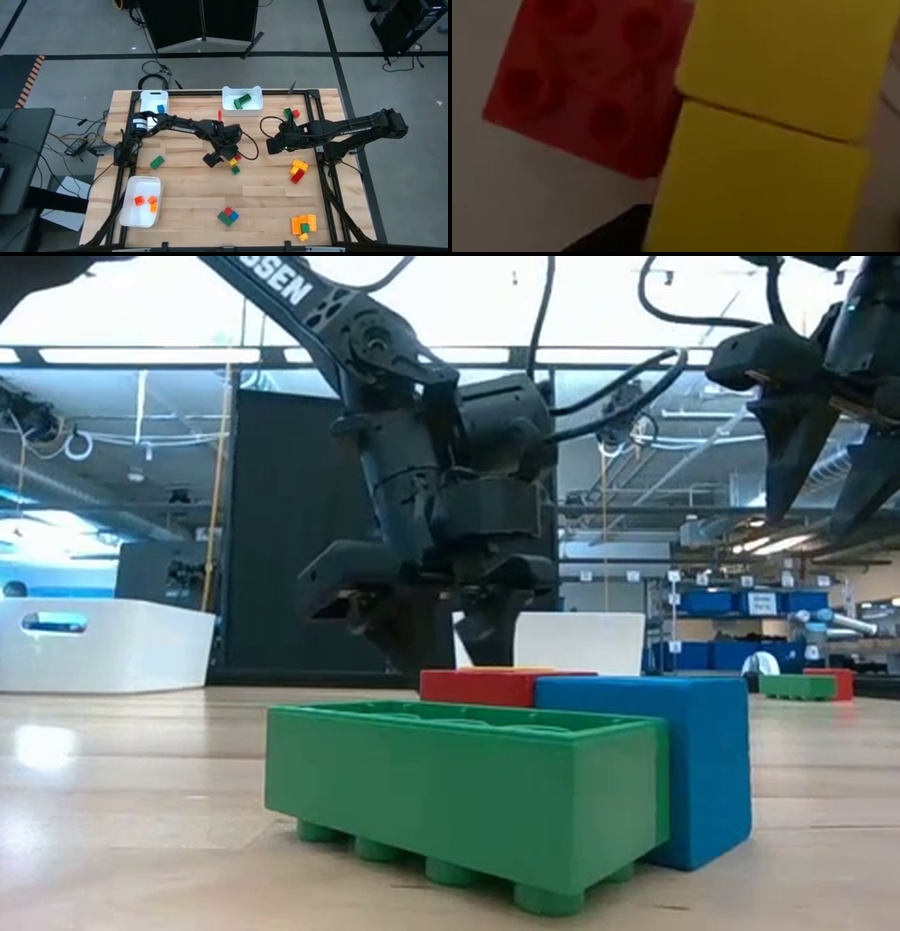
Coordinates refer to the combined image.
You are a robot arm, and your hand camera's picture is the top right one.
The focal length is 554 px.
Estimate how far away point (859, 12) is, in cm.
7.7
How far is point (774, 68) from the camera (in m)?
0.078
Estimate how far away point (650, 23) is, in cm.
9.1
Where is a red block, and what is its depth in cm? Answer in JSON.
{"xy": [587, 65], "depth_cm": 9.1}
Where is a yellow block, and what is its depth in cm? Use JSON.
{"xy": [773, 138], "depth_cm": 7.9}
